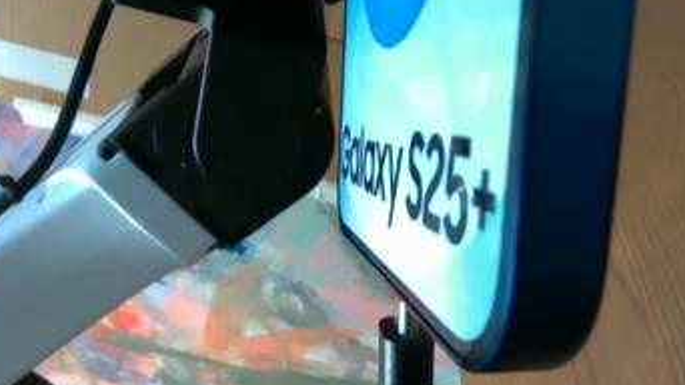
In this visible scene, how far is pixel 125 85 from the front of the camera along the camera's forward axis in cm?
84.2

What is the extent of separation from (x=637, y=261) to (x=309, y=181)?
323mm

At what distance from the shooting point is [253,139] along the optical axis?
212 millimetres

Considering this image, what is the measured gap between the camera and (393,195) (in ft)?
0.252

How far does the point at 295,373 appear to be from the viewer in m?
1.201

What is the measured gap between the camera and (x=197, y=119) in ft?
0.685

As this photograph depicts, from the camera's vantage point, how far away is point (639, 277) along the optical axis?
442 mm

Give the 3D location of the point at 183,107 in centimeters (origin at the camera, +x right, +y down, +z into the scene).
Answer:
(-5.0, -2.7, 21.3)

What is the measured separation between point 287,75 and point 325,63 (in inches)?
0.50

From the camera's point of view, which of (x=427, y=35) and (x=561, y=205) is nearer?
(x=561, y=205)

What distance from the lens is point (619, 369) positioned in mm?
434

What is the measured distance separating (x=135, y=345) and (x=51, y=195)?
1007 mm

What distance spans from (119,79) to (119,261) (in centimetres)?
65.4

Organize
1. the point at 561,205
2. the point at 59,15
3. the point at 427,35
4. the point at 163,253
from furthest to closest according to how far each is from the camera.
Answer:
the point at 59,15 > the point at 163,253 > the point at 427,35 > the point at 561,205

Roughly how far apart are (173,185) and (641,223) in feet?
1.190

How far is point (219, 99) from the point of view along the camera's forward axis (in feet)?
0.677

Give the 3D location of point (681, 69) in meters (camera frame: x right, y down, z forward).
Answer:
(0.246, -0.089, 0.460)

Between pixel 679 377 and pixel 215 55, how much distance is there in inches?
13.30

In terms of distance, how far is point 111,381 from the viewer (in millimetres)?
1235

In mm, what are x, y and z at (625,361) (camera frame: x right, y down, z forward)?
(197, 117, 432)

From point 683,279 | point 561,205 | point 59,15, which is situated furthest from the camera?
point 59,15

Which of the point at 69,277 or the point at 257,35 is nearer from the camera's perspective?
the point at 257,35
